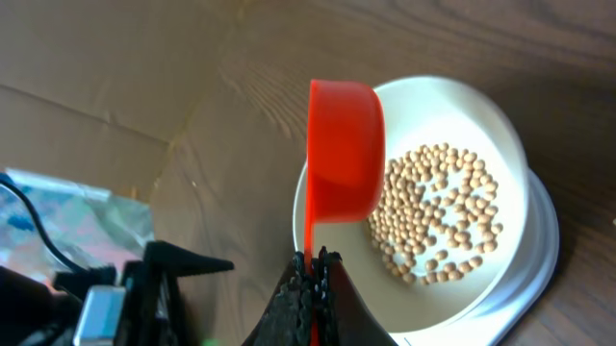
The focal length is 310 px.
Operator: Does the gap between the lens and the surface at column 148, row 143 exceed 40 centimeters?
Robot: yes
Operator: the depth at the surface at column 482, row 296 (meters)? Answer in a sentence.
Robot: The camera sees the surface at column 482, row 296 at a depth of 0.143 meters.
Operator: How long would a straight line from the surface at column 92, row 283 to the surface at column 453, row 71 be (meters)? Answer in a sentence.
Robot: The segment joining the surface at column 92, row 283 and the surface at column 453, row 71 has a length of 0.373 meters.
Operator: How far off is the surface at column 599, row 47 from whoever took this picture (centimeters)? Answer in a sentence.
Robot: Seen from the camera, the surface at column 599, row 47 lies at a depth of 22.7 centimeters.
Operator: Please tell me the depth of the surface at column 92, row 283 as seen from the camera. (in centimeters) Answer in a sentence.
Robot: From the viewpoint of this photo, the surface at column 92, row 283 is 24.3 centimeters away.
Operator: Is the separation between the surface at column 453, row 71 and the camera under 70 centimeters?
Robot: yes
